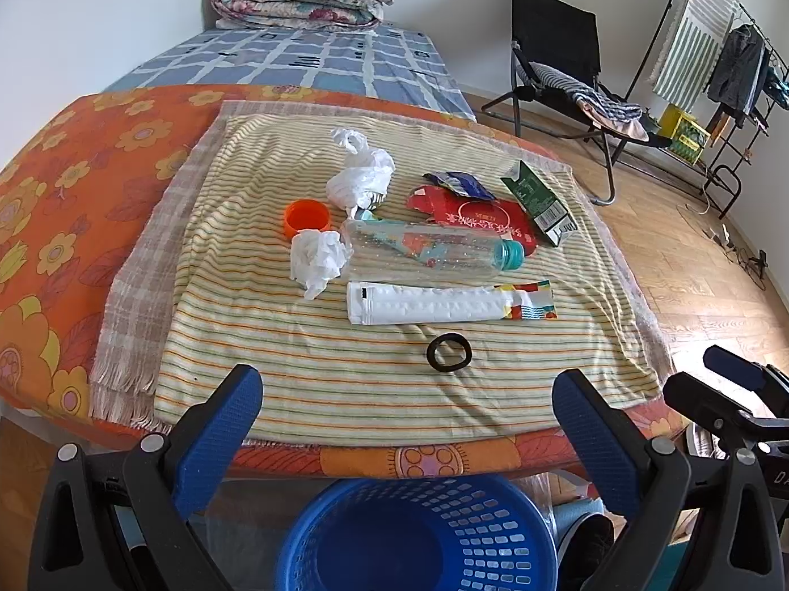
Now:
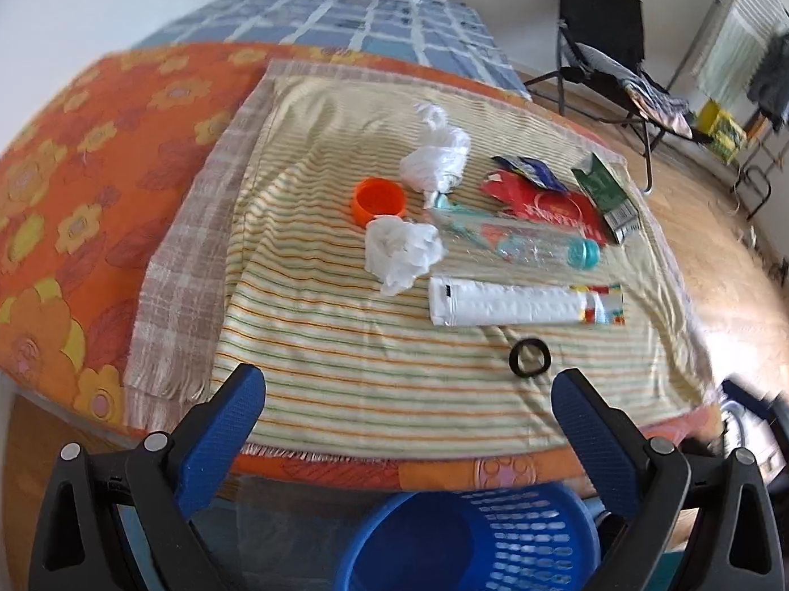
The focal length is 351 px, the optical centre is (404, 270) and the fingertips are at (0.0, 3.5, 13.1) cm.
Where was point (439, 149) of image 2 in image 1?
[359, 169]
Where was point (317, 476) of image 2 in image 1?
[245, 459]
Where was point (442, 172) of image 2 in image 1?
[361, 189]
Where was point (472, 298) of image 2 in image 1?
[387, 299]
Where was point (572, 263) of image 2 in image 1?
[495, 264]
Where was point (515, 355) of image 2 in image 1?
[432, 350]
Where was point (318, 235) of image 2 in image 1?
[254, 252]
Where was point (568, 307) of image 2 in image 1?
[491, 305]
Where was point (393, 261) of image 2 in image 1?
[311, 268]
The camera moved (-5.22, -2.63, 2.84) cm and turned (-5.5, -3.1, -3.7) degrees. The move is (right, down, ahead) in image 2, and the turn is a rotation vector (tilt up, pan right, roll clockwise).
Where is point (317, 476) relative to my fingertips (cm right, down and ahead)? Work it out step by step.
In image 1: (245, 459)
Lens distortion: significant, but it mostly cancels in the depth
Without the rotation = (245, 459) rotated by (5.5, 3.1, 3.7) degrees = (264, 405)
Parallax in y = 405 - 476 = -71 px
Pixels from centre = 405 - 270 = 135 px
Depth = (focal length * move down - pixels from centre * move ahead) / parallax = (351 * (-2.63) - 135 * 2.84) / (-71) = (-923.13 - 383.4) / (-71) = -1306.53 / (-71) = 18.4 cm
Right of the camera ≈ -5.4 cm
Down from the camera ≈ 12.7 cm
Offset = (right, down, depth) - fingertips = (-5.4, 12.7, 18.4) - (0.0, 3.5, 13.1) = (-5.4, 9.2, 5.3) cm
Between the fingers? no
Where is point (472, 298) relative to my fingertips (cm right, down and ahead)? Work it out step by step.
In image 1: (387, 299)
Lens distortion: small
Without the rotation = (387, 299) rotated by (5.5, 3.1, 3.7) degrees = (405, 265)
Parallax in x = 405 - 472 = -67 px
Pixels from centre = 405 - 404 = 1 px
Depth = (focal length * move right - pixels from centre * move ahead) / parallax = (351 * (-5.22) - 1 * 2.84) / (-67) = (-1832.22 - 2.84) / (-67) = -1835.06 / (-67) = 27.4 cm
Right of the camera = (x - centre x) * depth / focal length = (472 - 404) * 27.4 / 351 = 5.3 cm
Down from the camera = (y - centre y) * depth / focal length = (298 - 270) * 27.4 / 351 = 2.2 cm
Offset = (right, down, depth) - fingertips = (5.3, 2.2, 27.4) - (0.0, 3.5, 13.1) = (5.3, -1.3, 14.3) cm
Between the fingers? no
